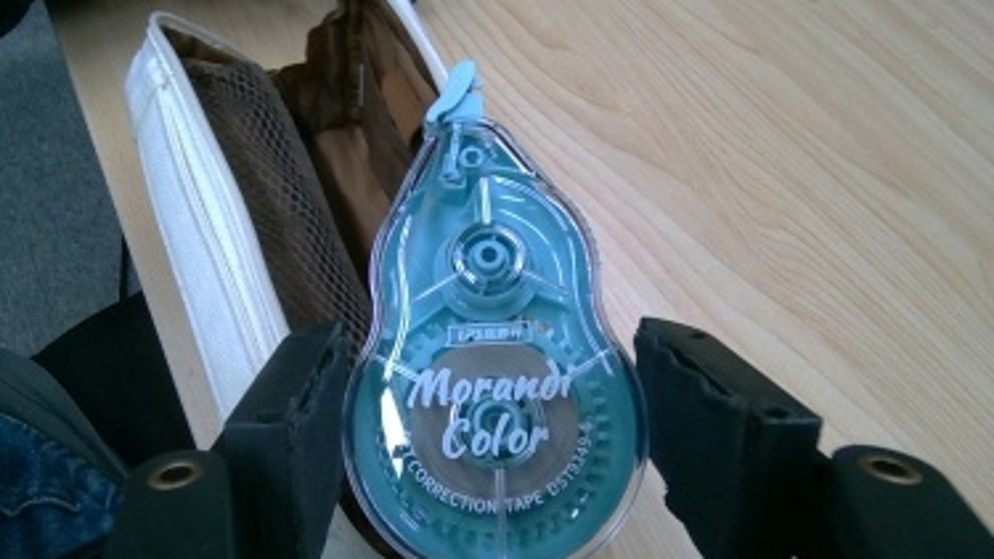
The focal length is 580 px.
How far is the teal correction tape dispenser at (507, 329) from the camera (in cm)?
8.9
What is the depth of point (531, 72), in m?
0.320
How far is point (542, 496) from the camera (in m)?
0.083
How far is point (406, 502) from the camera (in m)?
0.084
